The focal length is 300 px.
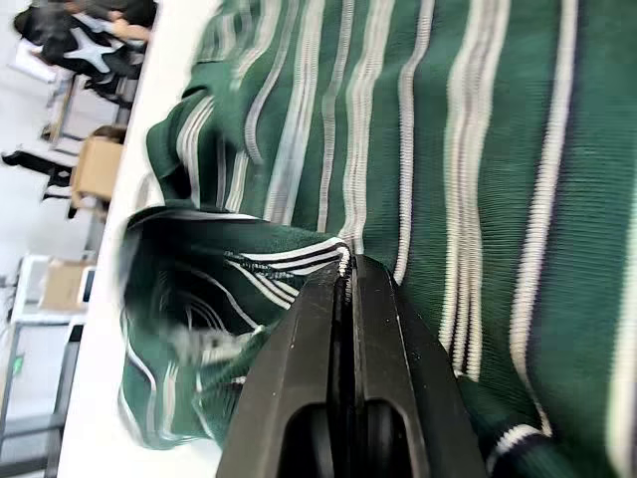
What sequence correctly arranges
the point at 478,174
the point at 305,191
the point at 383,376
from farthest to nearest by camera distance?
the point at 305,191 > the point at 478,174 > the point at 383,376

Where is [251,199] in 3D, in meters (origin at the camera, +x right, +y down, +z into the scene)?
(-0.041, -0.030, 0.160)

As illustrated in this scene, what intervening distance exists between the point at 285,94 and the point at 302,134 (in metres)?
0.029

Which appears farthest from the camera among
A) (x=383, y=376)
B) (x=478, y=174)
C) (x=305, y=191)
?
(x=305, y=191)

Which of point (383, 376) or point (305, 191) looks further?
point (305, 191)

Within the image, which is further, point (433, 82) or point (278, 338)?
point (433, 82)

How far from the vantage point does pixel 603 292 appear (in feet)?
0.221

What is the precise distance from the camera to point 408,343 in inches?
2.41

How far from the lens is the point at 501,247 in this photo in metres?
0.078

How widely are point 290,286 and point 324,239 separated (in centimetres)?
2.2

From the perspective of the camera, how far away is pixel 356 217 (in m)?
0.104

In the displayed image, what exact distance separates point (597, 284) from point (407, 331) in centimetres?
4.6

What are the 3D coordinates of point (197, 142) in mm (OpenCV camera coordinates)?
(-79, -68, 182)

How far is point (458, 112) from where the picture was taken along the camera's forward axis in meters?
0.092

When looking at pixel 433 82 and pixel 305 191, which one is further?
pixel 305 191

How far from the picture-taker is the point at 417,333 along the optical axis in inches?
2.52

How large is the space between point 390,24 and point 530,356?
0.123m

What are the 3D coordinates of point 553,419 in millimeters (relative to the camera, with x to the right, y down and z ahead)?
(51, 37, 67)

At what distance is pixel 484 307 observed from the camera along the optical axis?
7.7 centimetres

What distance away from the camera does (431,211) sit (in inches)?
3.73

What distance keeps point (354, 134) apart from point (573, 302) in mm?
88

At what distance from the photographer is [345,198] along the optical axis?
0.109 m
